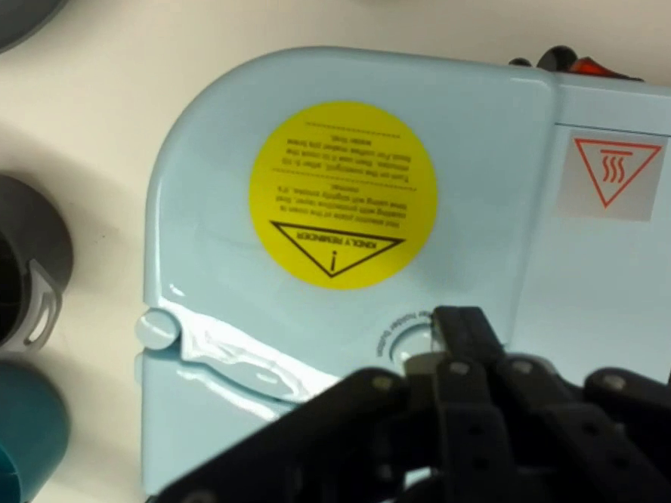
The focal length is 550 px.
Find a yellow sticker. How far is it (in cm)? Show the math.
Location: (344, 189)
Edge pixels: (297, 113), (388, 277)
Size in pixels = sqrt((388 - 297)**2 + (277 - 113)**2) = 188 px
Physical size ~ 6.4 cm
Depth = focal length * physical size / size in pixels = 550 * 6.4 / 188 = 18.7 cm
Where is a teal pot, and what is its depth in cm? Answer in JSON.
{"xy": [30, 415], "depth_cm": 40.6}
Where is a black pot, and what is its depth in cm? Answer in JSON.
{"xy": [38, 219], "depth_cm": 36.1}
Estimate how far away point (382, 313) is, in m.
0.203
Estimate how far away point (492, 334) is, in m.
0.149
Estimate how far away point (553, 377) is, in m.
0.126
